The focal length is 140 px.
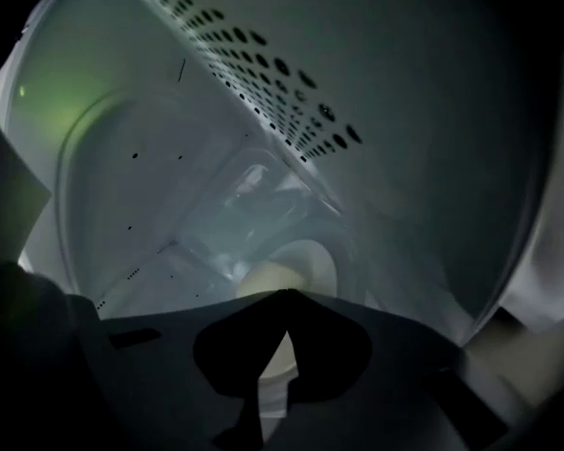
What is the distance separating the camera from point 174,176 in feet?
0.53

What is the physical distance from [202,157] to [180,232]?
196 millimetres

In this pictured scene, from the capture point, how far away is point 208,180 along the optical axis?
9.70 inches

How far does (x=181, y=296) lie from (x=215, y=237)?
0.14m

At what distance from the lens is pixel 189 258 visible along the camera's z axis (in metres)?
0.30

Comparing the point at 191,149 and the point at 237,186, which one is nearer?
the point at 191,149

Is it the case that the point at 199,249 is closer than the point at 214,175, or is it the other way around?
the point at 214,175

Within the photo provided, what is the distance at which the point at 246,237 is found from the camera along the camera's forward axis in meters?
0.31

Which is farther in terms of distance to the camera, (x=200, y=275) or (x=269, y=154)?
(x=200, y=275)

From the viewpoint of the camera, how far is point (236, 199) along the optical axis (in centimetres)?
27.4

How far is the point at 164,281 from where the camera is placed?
0.741 feet

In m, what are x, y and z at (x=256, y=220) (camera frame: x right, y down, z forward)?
(-0.052, -0.010, 0.293)

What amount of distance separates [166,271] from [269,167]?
0.29 m

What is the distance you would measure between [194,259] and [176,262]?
0.04 metres

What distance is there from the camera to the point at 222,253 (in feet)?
1.05

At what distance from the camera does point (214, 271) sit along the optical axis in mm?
324

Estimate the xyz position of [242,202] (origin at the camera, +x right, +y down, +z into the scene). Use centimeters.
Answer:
(-7.9, -4.5, 27.6)

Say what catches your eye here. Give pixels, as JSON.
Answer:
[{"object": "plate", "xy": [310, 263]}]
